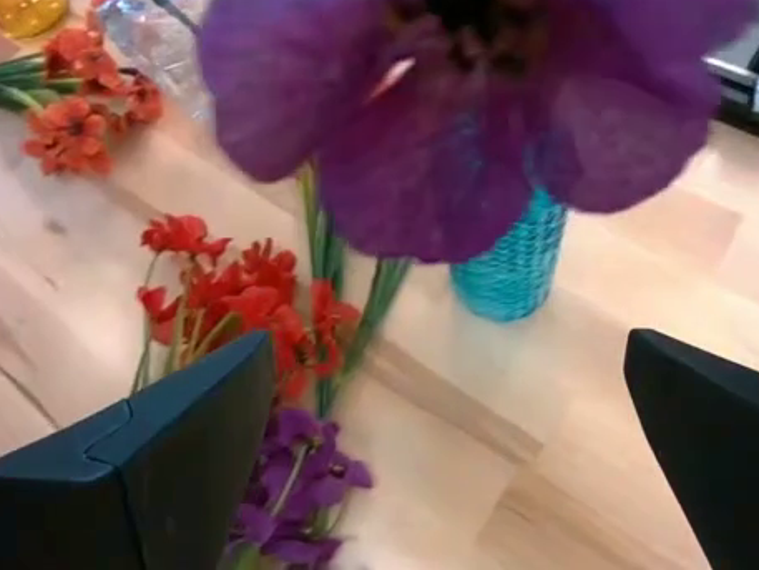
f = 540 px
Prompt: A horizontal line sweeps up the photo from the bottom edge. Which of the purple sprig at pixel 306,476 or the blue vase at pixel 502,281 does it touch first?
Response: the purple sprig

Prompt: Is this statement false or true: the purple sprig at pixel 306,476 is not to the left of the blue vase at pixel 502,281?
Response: false

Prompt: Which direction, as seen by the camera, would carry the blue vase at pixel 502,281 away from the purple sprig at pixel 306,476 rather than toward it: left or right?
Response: right

